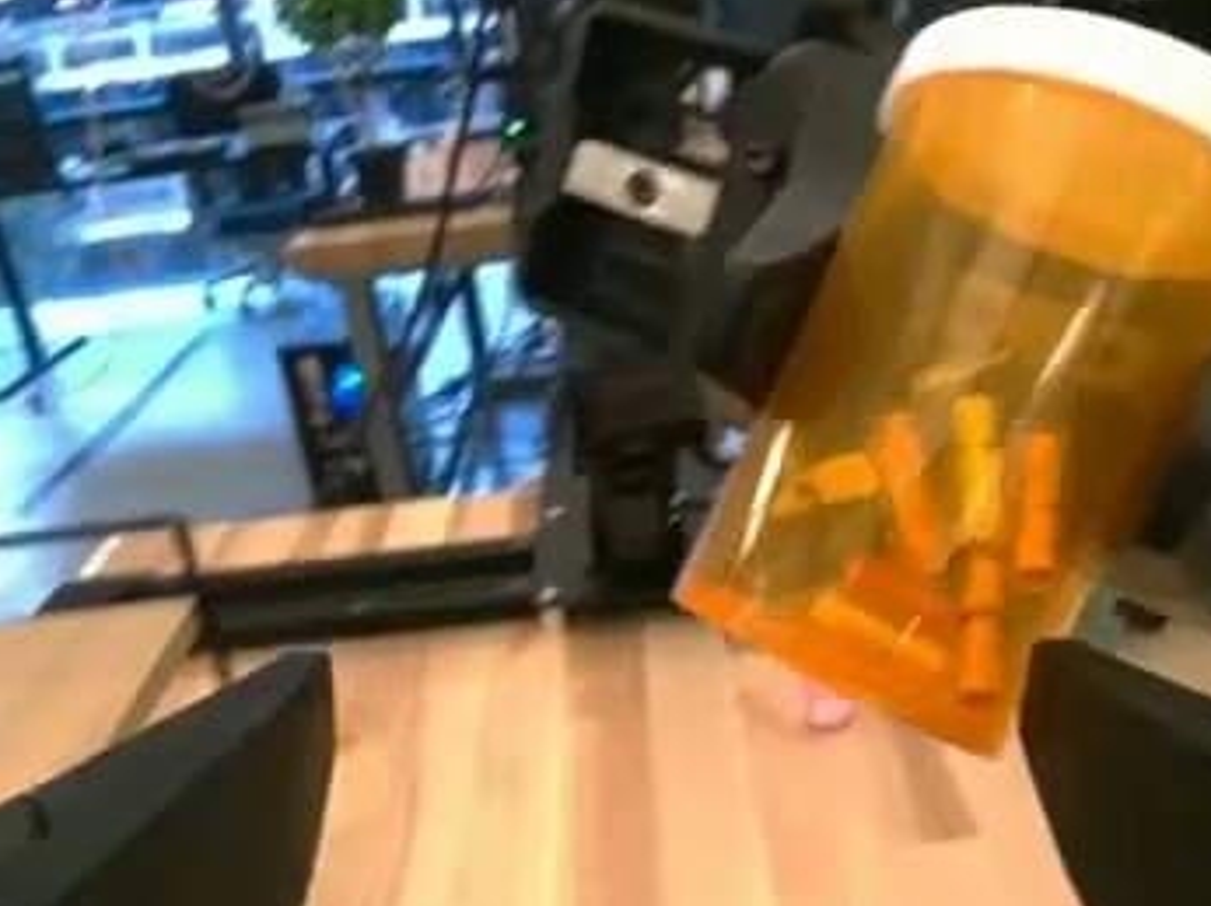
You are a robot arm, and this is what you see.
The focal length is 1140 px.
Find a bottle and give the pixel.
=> (995,425)
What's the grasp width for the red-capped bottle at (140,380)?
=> Can't see any red-capped bottle.
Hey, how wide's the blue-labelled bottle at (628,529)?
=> Not visible.
